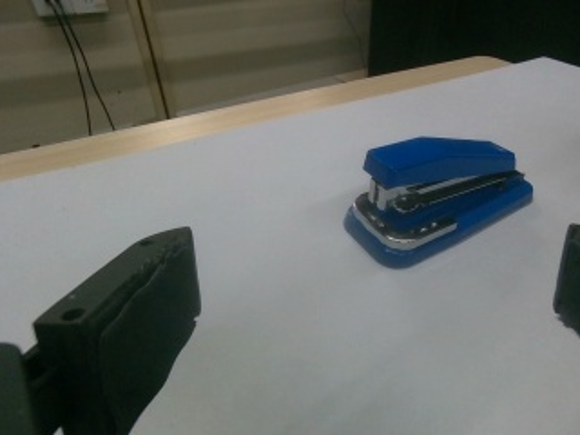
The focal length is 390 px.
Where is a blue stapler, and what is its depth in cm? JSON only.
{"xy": [448, 185], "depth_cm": 24.3}
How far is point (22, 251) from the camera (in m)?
0.23
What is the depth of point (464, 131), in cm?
36.6
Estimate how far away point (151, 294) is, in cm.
7.2
